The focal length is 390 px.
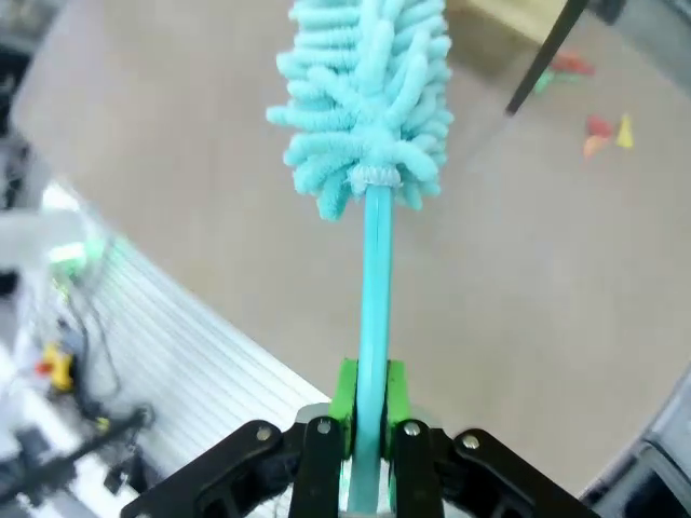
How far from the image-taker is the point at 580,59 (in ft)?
1.17

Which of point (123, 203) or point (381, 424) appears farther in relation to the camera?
point (123, 203)

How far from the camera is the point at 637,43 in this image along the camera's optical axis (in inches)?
13.10

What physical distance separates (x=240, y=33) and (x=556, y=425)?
0.64 metres

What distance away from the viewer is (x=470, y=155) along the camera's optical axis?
39.6 centimetres

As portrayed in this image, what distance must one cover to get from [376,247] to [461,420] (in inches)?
14.52

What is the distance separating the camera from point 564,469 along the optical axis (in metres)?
0.40

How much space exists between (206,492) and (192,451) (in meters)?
0.71

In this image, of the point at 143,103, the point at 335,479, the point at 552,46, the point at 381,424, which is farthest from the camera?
the point at 143,103

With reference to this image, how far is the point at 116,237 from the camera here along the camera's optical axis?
65.6 centimetres

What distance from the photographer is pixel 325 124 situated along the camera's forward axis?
134mm

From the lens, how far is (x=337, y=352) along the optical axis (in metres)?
0.45

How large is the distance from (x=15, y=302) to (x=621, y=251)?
267.2 centimetres

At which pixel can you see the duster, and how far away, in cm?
[363,96], 13.0 cm

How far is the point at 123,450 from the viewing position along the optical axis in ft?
2.02

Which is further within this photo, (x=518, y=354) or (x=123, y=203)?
(x=123, y=203)

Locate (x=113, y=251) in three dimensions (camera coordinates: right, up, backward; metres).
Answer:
(-0.441, 0.030, -0.661)

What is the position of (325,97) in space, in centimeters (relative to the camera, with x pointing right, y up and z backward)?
(-0.7, 6.4, -13.8)
